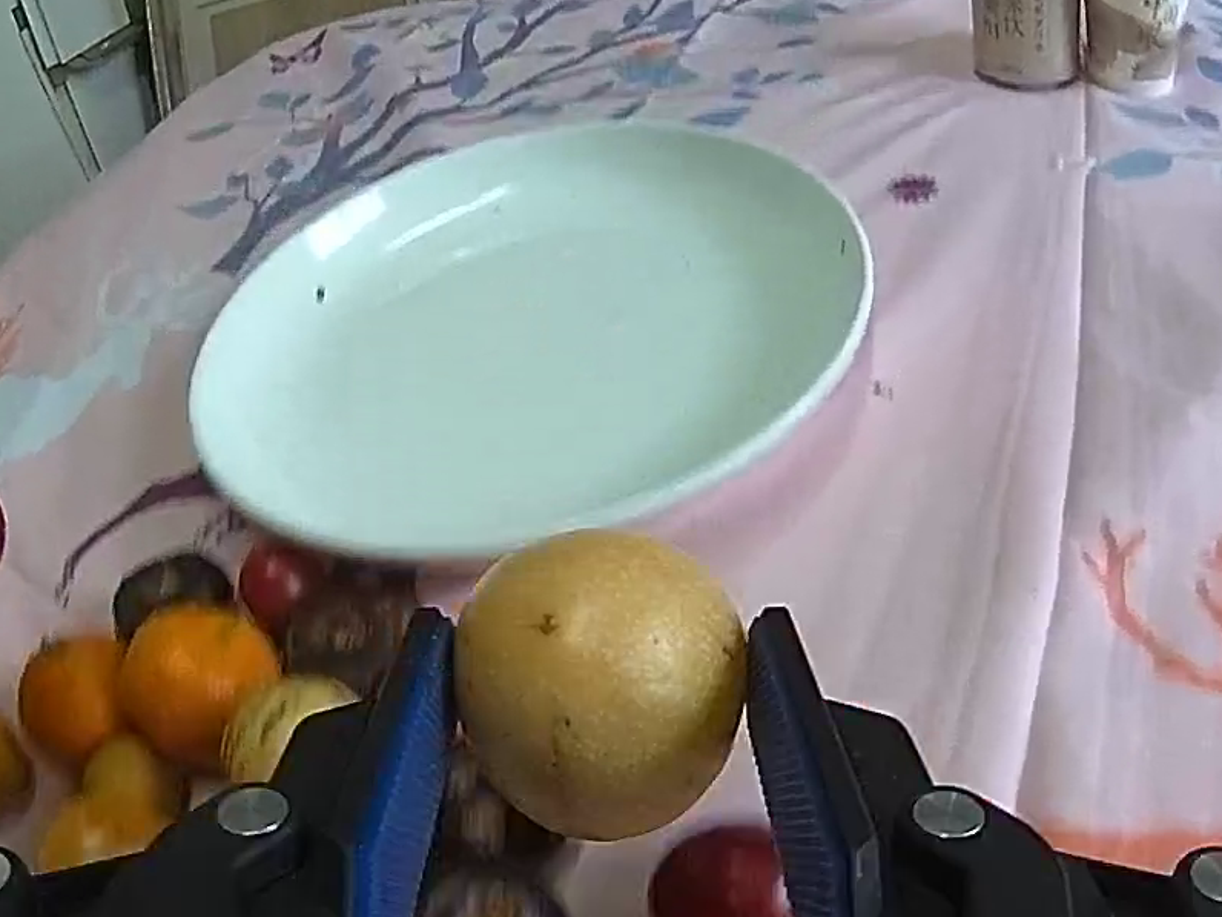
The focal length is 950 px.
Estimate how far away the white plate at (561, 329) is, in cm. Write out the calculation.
Actual size ≈ 25.2 cm
Endpoints: (190, 424), (868, 254)
Size in pixels = √((868 − 190)² + (424 − 254)²) = 699 px
Depth = focal length × actual size / size in pixels = 950 × 25.2 / 699 = 34.2 cm
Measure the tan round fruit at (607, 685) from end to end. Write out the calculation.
Actual size ≈ 3.4 cm
Endpoints: (455, 685), (743, 685)
Size in pixels = 743 − 455 = 288 px
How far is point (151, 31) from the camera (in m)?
1.465
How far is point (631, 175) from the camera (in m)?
0.422
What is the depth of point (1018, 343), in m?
0.320
